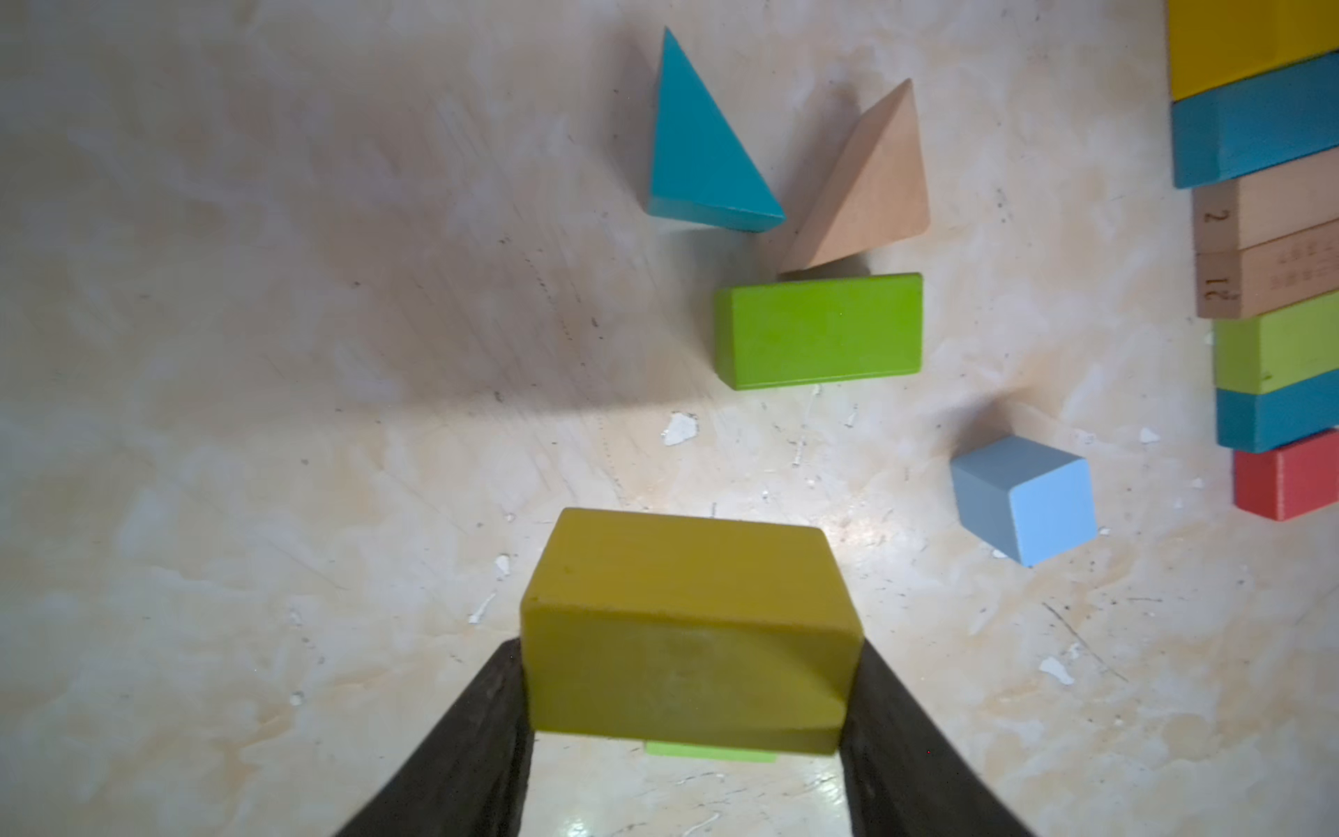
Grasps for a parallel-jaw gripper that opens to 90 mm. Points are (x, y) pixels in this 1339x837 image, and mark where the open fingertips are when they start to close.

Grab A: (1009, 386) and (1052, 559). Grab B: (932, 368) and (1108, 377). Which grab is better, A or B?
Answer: A

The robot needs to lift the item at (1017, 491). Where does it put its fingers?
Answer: [[992, 402], [993, 574]]

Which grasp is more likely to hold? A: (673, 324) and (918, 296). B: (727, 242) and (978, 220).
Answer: A

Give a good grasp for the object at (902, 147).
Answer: [[856, 384], [856, 89]]

